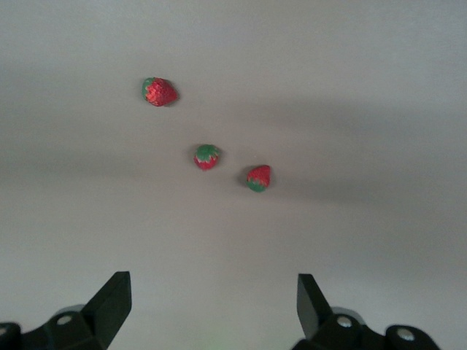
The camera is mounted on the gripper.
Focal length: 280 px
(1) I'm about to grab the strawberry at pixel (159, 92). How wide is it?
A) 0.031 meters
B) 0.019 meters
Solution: A)
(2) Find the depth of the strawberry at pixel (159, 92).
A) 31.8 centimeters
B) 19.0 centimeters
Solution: A)
